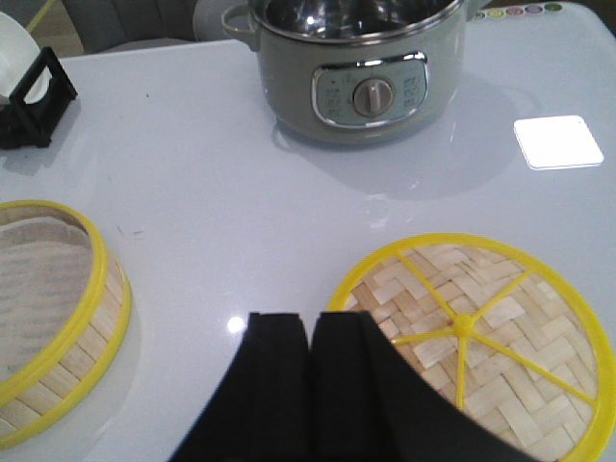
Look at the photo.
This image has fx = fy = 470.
Need depth of point column 194, row 70 from the camera. [mm] 726 millimeters
Need depth of the lid @ column 476, row 337 from the camera. [mm] 354 millimeters
Need depth of point column 485, row 285 from the camera. [mm] 388 millimeters
Need depth of point column 523, row 169 from the camera. [mm] 516 millimeters
Need depth of point column 56, row 222 from the camera. [mm] 477 millimeters
Need depth of point column 487, row 82 from the camera. [mm] 625 millimeters
point column 138, row 82 further from lens than point column 45, row 284
True or false? true
